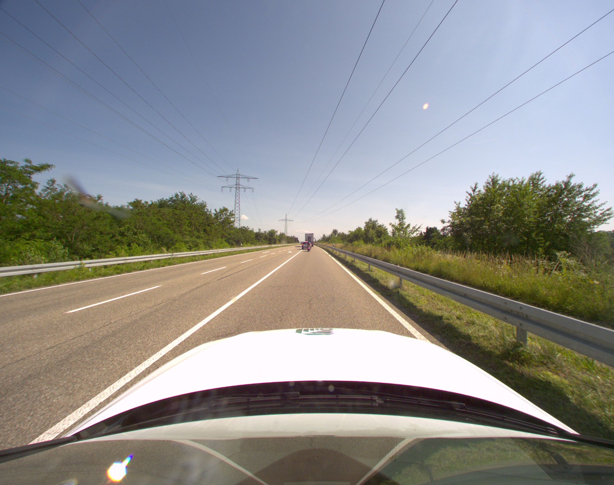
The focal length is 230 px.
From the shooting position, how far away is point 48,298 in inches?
250

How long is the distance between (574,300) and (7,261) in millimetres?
21549

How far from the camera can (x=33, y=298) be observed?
6535mm

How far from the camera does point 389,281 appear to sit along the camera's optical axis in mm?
7780

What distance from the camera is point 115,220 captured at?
3023 cm

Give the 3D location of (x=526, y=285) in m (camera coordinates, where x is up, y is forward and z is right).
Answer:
(-1.23, 6.41, 6.01)

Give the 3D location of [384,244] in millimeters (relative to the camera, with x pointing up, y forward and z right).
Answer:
(-352, 26781, 8513)

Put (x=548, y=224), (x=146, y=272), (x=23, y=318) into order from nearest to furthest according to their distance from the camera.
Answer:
(x=23, y=318)
(x=146, y=272)
(x=548, y=224)

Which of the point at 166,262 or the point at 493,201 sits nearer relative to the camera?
the point at 166,262

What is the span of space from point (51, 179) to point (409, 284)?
88.8ft

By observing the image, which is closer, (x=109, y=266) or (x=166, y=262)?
(x=109, y=266)

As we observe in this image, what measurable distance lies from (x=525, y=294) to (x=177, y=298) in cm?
946

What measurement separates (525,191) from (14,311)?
26892 millimetres

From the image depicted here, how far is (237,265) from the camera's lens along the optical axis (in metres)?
14.5

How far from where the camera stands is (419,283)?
17.9 ft

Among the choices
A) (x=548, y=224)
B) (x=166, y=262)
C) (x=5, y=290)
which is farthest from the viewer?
(x=548, y=224)

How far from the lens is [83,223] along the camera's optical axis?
18.2 m

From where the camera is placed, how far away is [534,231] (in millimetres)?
17354

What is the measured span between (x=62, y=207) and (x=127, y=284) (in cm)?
1571

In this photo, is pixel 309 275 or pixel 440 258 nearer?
pixel 309 275

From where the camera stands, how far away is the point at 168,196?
141 feet

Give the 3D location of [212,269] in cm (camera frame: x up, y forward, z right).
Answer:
(-156, 1292, -554)

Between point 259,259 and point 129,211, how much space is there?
671 inches
